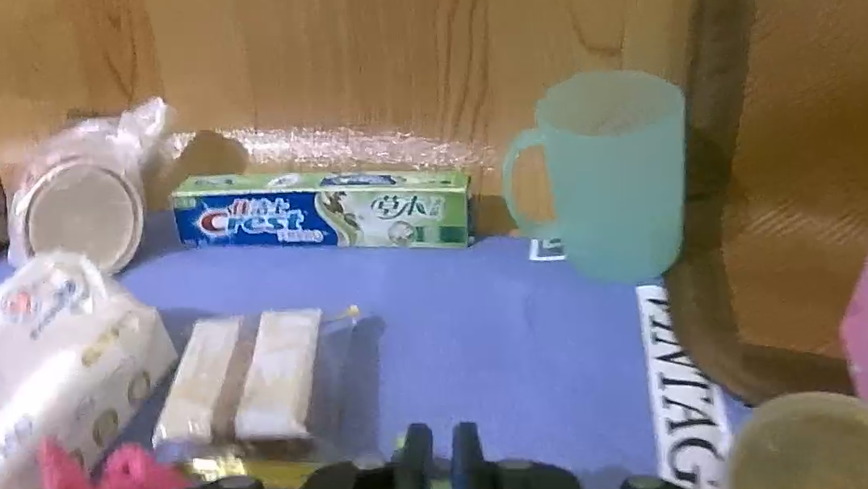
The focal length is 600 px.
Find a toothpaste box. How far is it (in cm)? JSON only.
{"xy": [323, 212], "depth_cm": 36.7}
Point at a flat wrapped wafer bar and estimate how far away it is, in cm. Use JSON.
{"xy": [255, 381], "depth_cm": 23.3}
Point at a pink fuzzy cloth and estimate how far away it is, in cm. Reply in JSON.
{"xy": [111, 484], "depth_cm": 16.8}
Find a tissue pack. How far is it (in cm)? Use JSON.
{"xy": [28, 398], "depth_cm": 20.5}
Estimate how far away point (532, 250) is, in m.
0.358
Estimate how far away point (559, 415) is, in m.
0.250
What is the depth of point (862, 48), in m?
0.270
